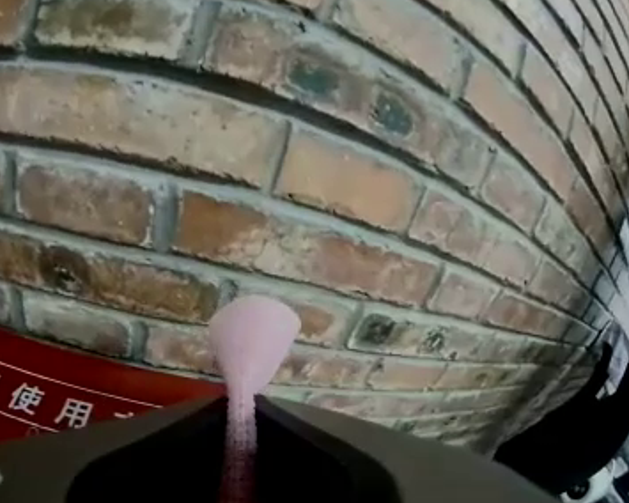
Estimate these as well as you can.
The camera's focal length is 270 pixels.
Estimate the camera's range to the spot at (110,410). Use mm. approx. 135 mm
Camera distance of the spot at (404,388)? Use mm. approx. 334 mm
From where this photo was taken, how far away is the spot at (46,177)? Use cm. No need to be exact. approx. 12 cm
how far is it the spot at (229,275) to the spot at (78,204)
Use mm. approx. 126 mm
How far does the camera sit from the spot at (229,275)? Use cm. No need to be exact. approx. 20 cm
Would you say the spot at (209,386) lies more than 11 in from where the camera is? no
